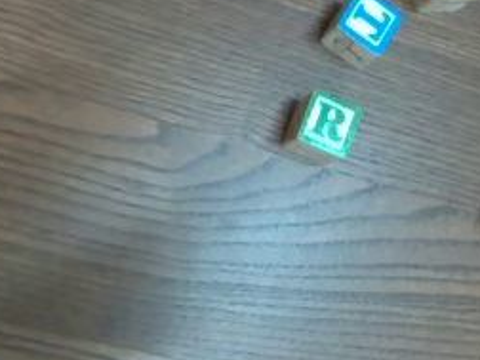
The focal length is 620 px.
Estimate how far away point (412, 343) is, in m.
0.36
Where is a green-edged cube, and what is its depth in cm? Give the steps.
Position in the image: (320, 130)
Edge pixels: (310, 161), (335, 97)
Span in the image = sqrt((335 - 310)^2 + (161 - 97)^2) = 69 px
Real span: about 3.8 cm
Depth = focal length * real span / span in the image = 620 * 3.8 / 69 = 34.1 cm
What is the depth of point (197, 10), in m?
0.36
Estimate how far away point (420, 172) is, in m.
0.38
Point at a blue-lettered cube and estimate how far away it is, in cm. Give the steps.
Position in the image: (359, 35)
Edge pixels: (343, 57), (386, 1)
Span in the image = sqrt((386 - 343)^2 + (57 - 1)^2) = 71 px
Real span: about 3.9 cm
Depth = focal length * real span / span in the image = 620 * 3.9 / 71 = 34.1 cm
